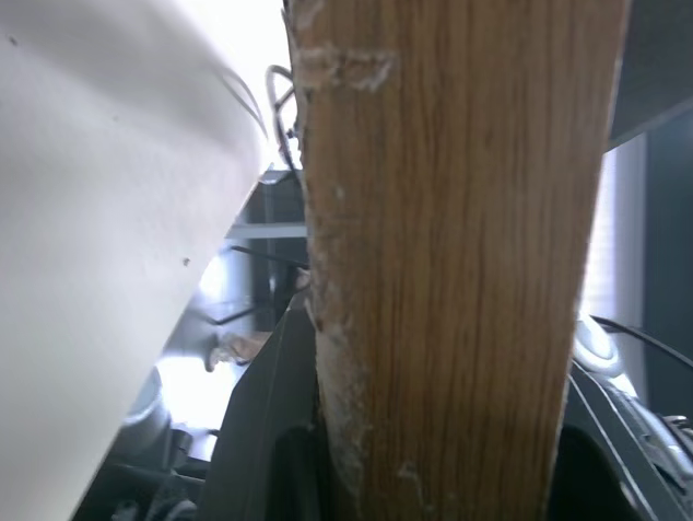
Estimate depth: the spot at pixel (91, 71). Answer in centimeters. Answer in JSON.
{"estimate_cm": 17.0}
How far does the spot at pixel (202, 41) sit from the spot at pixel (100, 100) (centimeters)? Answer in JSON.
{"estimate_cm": 10.5}
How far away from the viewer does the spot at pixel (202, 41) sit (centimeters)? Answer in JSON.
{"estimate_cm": 25.7}
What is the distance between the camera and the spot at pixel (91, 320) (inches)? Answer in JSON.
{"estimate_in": 6.9}
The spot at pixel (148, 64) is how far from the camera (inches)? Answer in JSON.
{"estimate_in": 8.1}
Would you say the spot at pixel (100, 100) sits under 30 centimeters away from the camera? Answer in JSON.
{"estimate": true}
